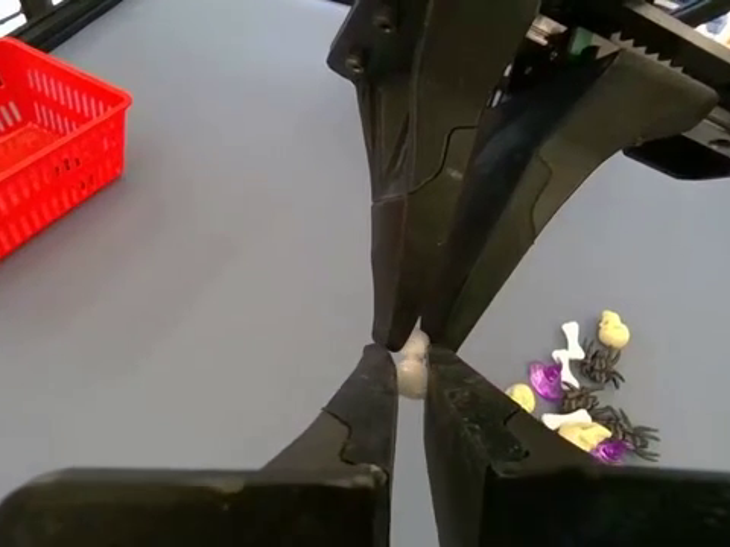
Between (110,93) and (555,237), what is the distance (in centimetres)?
31.0

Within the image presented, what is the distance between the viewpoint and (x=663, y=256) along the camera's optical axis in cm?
36.4

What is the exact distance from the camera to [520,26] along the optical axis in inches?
3.65

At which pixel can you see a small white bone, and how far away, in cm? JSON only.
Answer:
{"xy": [411, 365], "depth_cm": 9.1}

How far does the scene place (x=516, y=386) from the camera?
26.5cm

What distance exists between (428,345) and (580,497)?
0.06m

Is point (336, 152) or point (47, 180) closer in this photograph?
point (47, 180)

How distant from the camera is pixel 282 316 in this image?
28.1 centimetres

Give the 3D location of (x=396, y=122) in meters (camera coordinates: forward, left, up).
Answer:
(0.121, -0.008, 0.037)

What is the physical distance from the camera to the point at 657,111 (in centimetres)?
10.4

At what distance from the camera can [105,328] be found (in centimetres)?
25.8

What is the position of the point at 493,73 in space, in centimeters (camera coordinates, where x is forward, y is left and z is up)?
(9.8, -2.5, 3.9)

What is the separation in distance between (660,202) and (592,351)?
6.96 inches

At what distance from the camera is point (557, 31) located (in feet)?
0.38

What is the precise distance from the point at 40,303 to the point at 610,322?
33.0 centimetres

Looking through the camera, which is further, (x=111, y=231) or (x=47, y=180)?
(x=111, y=231)

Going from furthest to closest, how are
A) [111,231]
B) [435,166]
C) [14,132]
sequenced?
[14,132] → [111,231] → [435,166]

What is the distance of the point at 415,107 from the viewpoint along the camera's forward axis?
0.329 ft
